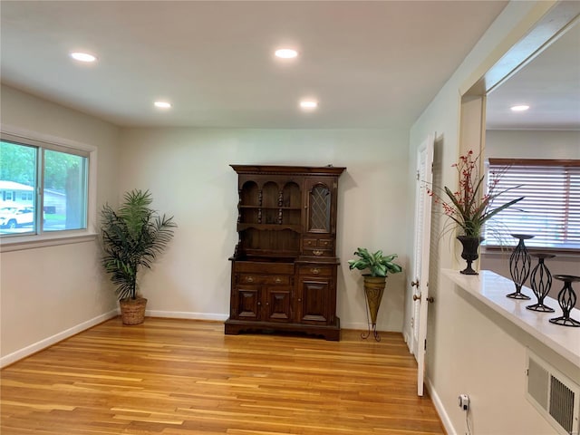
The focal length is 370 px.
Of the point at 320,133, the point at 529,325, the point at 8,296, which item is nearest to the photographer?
the point at 529,325

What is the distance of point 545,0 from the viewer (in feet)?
4.62

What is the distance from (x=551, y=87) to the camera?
2.99m

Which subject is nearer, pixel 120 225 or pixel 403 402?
pixel 403 402

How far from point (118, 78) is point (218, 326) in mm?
3106

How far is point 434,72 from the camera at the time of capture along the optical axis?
2.72 m

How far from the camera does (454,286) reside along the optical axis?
8.29 ft

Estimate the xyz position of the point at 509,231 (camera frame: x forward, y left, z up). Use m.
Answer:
(4.65, -2.74, -0.18)

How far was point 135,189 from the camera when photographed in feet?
16.7

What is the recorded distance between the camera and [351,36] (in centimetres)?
218

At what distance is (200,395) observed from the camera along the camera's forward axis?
301 centimetres

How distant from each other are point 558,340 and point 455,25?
1.66 metres

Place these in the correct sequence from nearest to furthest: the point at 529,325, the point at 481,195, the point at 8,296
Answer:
the point at 529,325 < the point at 481,195 < the point at 8,296

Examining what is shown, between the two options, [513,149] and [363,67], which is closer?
[363,67]

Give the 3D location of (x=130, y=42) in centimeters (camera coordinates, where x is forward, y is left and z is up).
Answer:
(236, 101, 111)

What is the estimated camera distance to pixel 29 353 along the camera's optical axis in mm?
3668

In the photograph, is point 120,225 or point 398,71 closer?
point 398,71

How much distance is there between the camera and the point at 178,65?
2.75 m

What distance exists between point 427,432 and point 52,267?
12.6ft

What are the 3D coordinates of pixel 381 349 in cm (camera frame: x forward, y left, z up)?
(414, -102, -146)

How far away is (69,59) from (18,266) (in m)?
2.06

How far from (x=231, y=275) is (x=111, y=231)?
5.31 feet

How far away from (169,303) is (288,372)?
7.53ft
